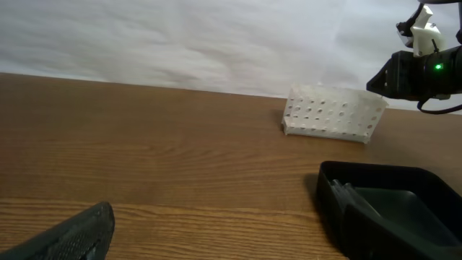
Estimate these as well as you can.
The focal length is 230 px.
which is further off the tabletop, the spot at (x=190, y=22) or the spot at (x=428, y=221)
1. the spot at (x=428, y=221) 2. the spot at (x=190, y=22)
2
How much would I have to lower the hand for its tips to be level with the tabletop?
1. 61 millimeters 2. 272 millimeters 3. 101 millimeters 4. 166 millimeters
4
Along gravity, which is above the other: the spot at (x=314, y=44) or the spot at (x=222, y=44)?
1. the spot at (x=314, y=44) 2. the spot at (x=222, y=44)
1
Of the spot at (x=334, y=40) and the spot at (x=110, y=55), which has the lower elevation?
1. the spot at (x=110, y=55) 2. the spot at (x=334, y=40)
1
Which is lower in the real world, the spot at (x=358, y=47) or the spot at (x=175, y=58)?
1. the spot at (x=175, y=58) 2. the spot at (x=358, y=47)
1
